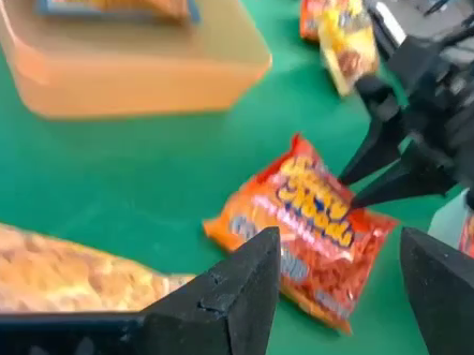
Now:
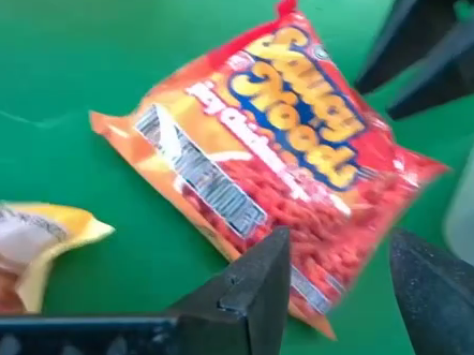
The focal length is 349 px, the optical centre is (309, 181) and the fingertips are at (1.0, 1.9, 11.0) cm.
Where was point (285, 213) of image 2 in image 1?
[319, 266]
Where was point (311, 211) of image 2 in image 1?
[332, 262]
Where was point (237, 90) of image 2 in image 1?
[282, 197]
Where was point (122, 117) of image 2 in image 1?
[217, 219]
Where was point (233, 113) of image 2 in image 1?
[283, 212]
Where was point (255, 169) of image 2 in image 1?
[300, 243]
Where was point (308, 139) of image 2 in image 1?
[324, 220]
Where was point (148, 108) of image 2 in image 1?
[233, 214]
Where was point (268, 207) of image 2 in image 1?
[309, 264]
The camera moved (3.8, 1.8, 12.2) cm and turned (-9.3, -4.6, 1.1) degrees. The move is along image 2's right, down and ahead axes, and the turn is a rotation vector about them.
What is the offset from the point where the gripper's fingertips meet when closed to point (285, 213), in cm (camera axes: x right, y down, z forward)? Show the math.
In image 1: (319, 266)
Lens distortion: small
Without the rotation = (319, 266) rotated by (9.3, 4.6, -1.1) degrees = (348, 208)
Shift in x = 348 - 285 = 63 px
Pixels from centre = 348 - 309 = 39 px
Depth = (focal length * move right - pixels from centre * move ahead) / shift = (349 * 3.8 - 39 * 12.2) / 63 = (1326.2 - 475.8) / 63 = 850.4 / 63 = 13.5 cm
Right of the camera = (x - centre x) * depth / focal length = (285 - 309) * 13.5 / 349 = -0.9 cm
Down from the camera = (y - centre y) * depth / focal length = (213 - 181) * 13.5 / 349 = 1.2 cm
From the fingertips = (right, down, depth) - fingertips = (-0.9, 1.2, 13.5) - (1.0, 1.9, 11.0) = (-1.9, -0.7, 2.5) cm
Between the fingers? no
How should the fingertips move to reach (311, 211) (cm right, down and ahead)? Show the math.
In image 1: (332, 262)
Lens distortion: small
Without the rotation = (332, 262) rotated by (9.3, 4.6, -1.1) degrees = (361, 204)
Shift in x = 361 - 311 = 50 px
Pixels from centre = 361 - 309 = 52 px
Depth = (focal length * move right - pixels from centre * move ahead) / shift = (349 * 3.8 - 52 * 12.2) / 50 = (1326.2 - 634.4) / 50 = 691.8 / 50 = 13.8 cm
Right of the camera = (x - centre x) * depth / focal length = (311 - 309) * 13.8 / 349 = 0.1 cm
Down from the camera = (y - centre y) * depth / focal length = (211 - 181) * 13.8 / 349 = 1.2 cm
From the fingertips = (right, down, depth) - fingertips = (0.1, 1.2, 13.8) - (1.0, 1.9, 11.0) = (-0.9, -0.7, 2.8) cm
Between the fingers? no
